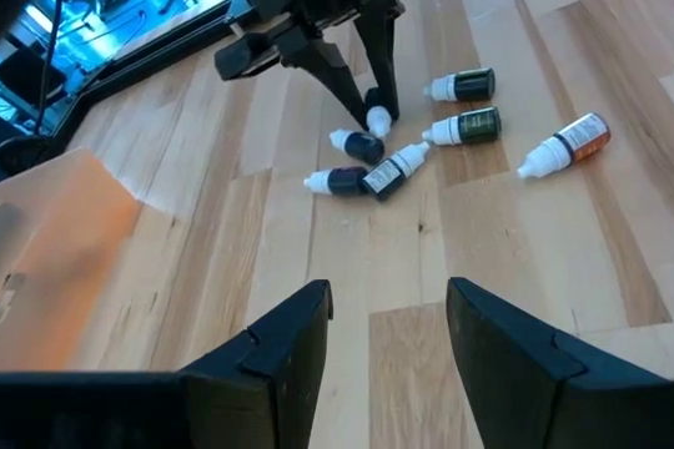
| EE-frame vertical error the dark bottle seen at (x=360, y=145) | Up: 0.014 metres. |
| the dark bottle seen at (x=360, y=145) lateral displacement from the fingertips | Left: 0.006 metres. |
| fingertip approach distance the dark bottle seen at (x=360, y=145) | 0.188 metres. |
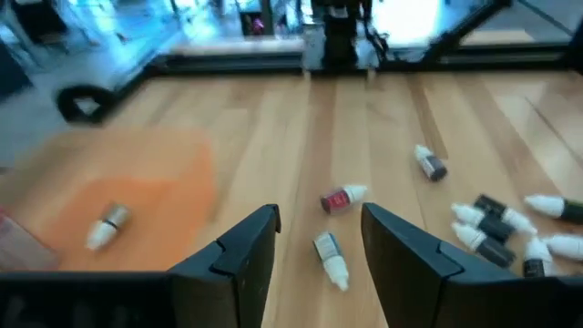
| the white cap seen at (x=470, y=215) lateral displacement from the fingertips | Right: 0.144 metres. |
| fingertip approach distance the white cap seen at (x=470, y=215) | 0.129 metres. |
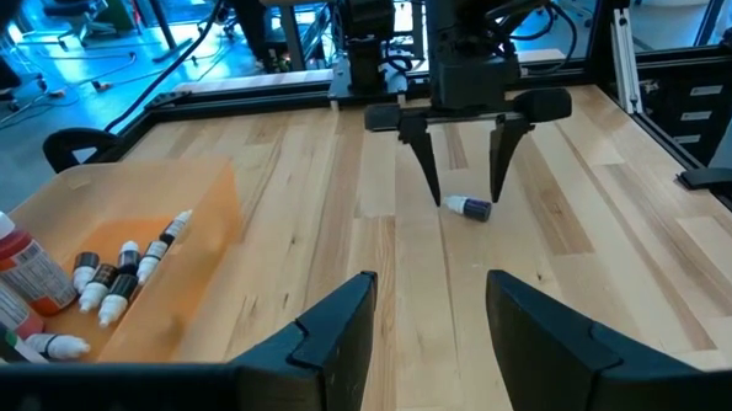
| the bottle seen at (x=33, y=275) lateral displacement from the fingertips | Left: 0.306 metres. |
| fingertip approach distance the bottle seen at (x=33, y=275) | 0.190 metres. |
